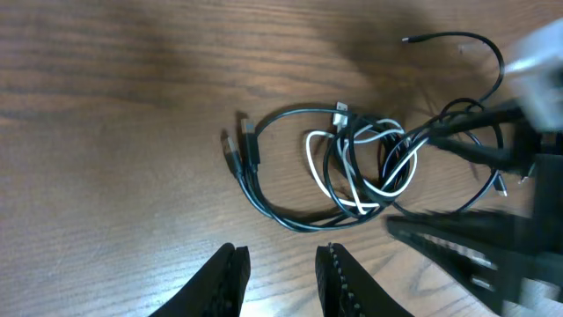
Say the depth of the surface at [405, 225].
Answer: Around 7 inches.
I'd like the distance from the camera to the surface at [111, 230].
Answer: Around 8 inches.
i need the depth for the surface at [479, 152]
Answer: Around 9 inches.
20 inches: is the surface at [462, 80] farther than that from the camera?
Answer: No.
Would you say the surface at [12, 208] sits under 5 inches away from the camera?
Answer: No.
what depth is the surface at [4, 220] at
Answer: Around 7 inches.
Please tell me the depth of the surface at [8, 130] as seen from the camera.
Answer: Around 8 inches.
